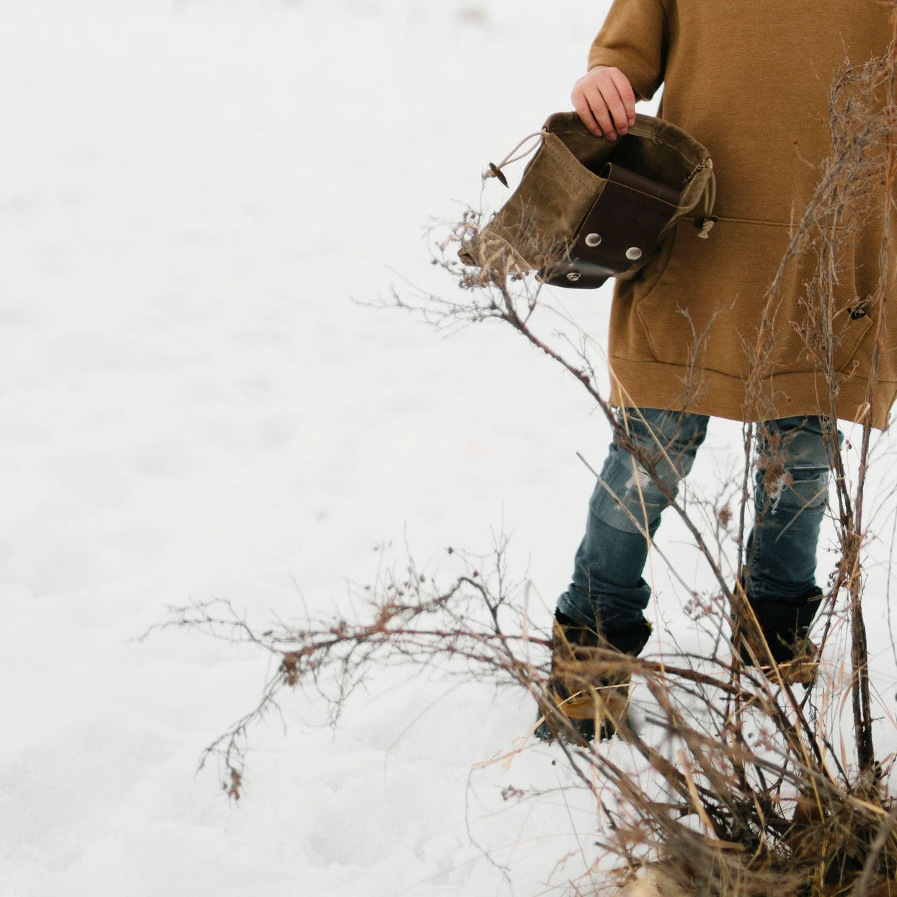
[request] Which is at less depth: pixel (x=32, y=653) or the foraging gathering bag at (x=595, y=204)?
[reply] The foraging gathering bag at (x=595, y=204), by the look of it.
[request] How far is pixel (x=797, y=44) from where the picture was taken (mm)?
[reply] The camera is 1349 millimeters from pixel (x=797, y=44).
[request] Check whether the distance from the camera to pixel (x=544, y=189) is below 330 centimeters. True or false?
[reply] True.
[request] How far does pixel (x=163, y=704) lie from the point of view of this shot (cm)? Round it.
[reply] Estimated at 150 centimeters.
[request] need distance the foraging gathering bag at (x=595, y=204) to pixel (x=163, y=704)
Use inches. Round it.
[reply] The distance is about 30 inches.
